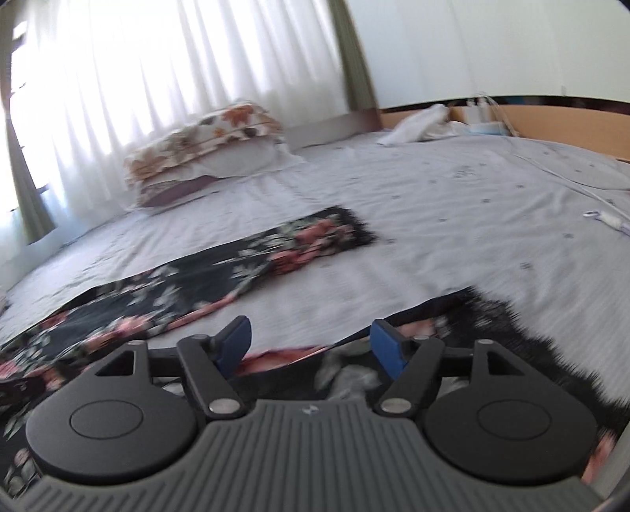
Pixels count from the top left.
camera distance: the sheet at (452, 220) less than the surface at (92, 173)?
Yes
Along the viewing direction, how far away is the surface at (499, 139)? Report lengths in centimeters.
66.2cm
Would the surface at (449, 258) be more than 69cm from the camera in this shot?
No
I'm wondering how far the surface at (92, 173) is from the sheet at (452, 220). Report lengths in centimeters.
187.2cm
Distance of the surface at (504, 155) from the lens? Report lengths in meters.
0.540m
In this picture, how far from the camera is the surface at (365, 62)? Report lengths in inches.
55.0in
